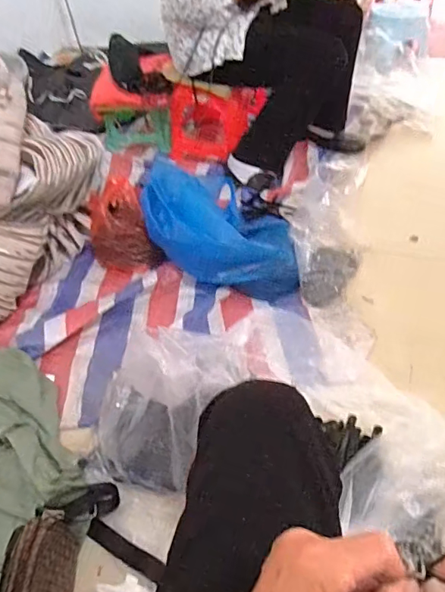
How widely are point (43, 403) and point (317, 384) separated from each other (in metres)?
0.596

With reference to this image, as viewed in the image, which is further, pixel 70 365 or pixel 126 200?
pixel 126 200

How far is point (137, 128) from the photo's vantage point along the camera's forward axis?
1.917 meters

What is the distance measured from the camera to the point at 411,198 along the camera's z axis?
1530mm

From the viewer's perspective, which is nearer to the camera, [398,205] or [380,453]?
[380,453]

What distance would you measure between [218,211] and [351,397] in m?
0.550

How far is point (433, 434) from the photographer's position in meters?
0.870

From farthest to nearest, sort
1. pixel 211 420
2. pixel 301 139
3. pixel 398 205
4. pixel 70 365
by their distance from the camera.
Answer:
pixel 301 139 → pixel 398 205 → pixel 70 365 → pixel 211 420

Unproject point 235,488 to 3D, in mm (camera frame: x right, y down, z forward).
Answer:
(13, 196, 484)

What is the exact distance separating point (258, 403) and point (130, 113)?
1.780 m

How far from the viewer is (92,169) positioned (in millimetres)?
1382

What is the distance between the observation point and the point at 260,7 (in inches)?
56.09

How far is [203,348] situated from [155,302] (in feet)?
1.652

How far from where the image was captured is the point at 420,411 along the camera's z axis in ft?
3.127

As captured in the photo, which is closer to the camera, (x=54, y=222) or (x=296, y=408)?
(x=296, y=408)

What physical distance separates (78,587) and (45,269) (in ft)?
2.709

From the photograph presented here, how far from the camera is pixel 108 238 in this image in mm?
1322

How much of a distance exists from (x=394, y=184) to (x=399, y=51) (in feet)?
2.909

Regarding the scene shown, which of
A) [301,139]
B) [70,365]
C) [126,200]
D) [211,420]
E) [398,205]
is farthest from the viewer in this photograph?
[301,139]

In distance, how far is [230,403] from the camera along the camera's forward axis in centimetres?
51.6

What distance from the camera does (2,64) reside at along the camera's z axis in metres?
1.195

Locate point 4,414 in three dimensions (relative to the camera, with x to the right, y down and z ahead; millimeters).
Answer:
(-471, 256, 1036)

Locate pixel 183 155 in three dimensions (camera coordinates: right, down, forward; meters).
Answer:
(-0.135, -0.493, 1.698)
